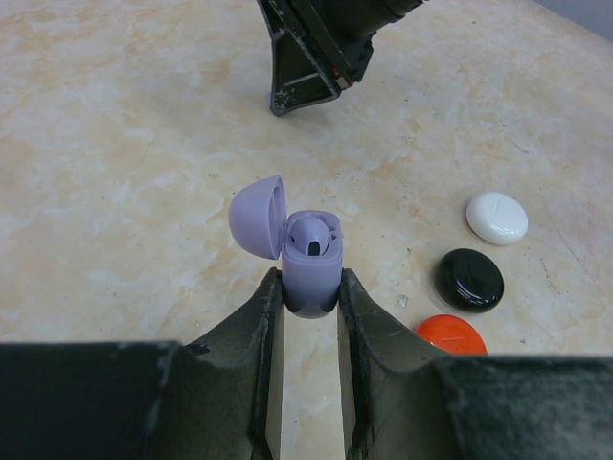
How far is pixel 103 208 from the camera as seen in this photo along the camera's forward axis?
0.271 metres

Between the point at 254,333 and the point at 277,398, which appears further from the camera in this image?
the point at 277,398

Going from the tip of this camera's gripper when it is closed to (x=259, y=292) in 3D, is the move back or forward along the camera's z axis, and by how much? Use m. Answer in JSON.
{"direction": "back", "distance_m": 0.032}

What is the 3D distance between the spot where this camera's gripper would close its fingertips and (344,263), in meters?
0.130

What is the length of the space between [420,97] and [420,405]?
41.1 centimetres

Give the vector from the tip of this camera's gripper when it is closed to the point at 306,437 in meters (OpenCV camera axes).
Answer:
(-0.004, 0.098, 0.061)

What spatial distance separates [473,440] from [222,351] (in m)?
0.051

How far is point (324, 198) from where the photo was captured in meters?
0.308

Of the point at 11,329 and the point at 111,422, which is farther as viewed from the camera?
the point at 11,329

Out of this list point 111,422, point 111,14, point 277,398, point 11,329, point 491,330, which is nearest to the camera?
point 111,422

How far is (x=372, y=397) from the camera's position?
0.064 metres

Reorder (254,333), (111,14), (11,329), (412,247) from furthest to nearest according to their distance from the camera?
(111,14) → (412,247) → (11,329) → (254,333)

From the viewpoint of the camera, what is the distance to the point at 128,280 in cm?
24.5

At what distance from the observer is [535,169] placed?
370 millimetres

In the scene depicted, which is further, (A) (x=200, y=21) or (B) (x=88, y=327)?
(A) (x=200, y=21)

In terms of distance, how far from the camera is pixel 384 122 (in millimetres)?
374

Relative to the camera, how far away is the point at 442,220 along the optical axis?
314 millimetres

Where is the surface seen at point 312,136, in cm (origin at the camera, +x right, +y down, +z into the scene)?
(0.1, -8.7, 34.6)

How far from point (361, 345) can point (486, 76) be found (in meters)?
0.474

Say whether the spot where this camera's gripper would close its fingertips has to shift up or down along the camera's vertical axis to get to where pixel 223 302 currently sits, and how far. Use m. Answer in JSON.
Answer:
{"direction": "down", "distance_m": 0.028}

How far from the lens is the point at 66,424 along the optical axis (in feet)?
0.098

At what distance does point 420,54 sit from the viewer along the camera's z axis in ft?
1.497

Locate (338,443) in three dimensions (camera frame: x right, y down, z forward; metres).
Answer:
(0.015, 0.121, 0.211)

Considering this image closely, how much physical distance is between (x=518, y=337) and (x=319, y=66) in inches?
9.58

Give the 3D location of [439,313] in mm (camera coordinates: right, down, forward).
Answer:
(91, 59, 265)

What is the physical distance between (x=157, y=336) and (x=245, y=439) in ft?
0.594

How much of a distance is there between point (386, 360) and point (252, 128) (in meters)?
0.307
